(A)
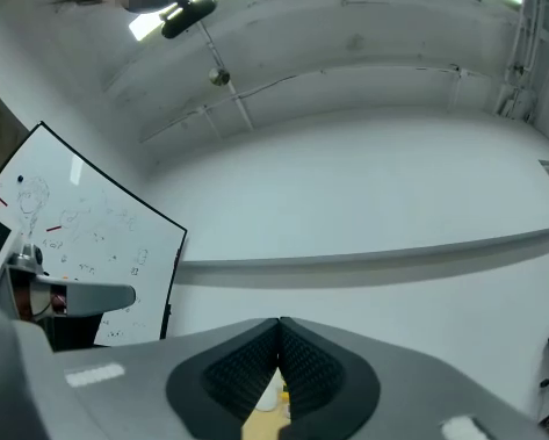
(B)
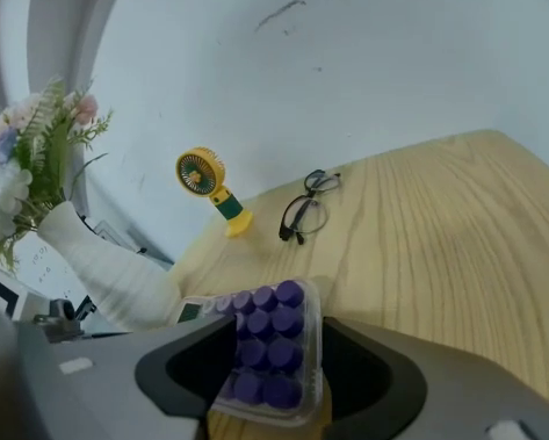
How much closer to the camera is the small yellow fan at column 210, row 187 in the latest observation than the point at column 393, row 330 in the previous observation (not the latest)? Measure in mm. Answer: 450 mm
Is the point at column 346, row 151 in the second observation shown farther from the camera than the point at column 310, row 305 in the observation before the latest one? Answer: no
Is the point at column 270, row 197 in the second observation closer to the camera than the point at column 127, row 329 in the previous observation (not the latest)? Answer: yes
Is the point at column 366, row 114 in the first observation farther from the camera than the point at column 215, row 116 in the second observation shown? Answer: yes
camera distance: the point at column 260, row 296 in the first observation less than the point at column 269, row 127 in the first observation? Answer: yes
